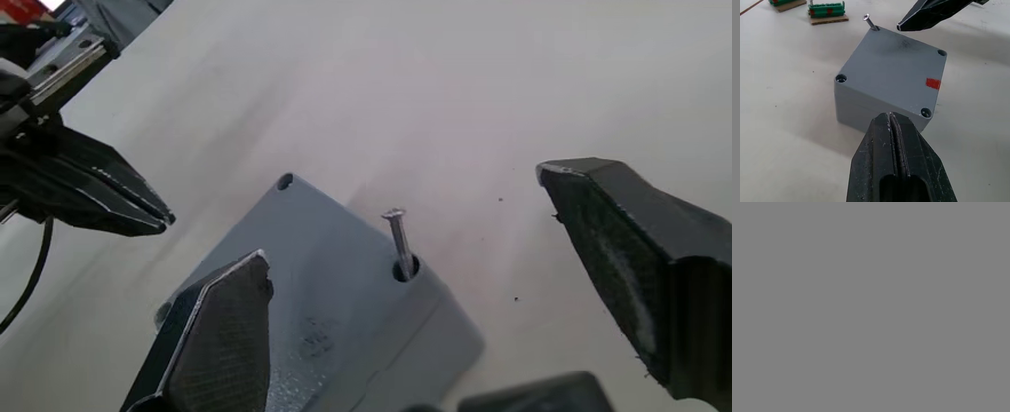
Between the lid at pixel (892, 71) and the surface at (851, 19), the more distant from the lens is the surface at (851, 19).
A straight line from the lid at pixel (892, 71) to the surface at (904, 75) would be 10 millimeters long.
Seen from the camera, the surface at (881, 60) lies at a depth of 139 millimeters.
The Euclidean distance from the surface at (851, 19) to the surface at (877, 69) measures 161 millimeters.
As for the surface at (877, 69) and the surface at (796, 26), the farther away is the surface at (796, 26).
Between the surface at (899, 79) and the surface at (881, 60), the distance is 21 millimeters.
